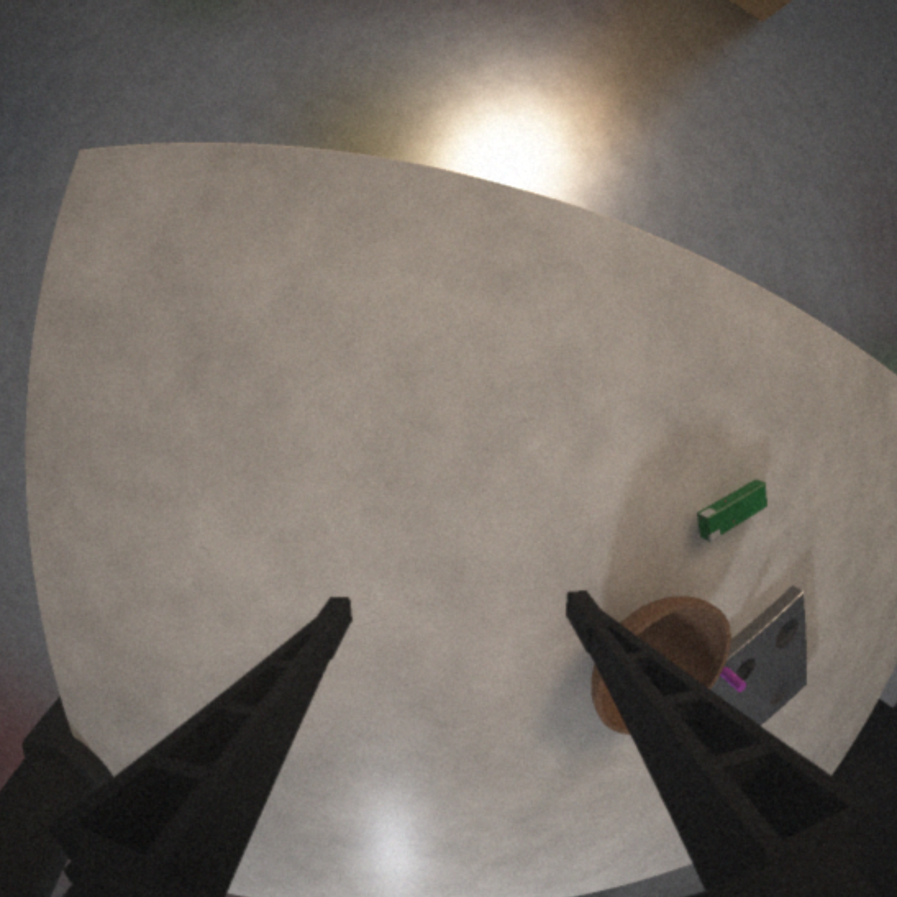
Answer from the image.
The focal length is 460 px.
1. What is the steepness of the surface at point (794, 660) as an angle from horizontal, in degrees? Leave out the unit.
0
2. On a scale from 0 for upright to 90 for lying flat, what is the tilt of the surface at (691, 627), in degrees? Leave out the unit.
46
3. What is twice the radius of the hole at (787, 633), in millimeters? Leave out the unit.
28
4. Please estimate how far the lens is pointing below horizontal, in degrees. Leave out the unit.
78
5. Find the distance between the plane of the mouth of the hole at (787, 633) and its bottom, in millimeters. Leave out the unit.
8
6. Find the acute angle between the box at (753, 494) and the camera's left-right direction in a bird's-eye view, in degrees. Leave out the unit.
20
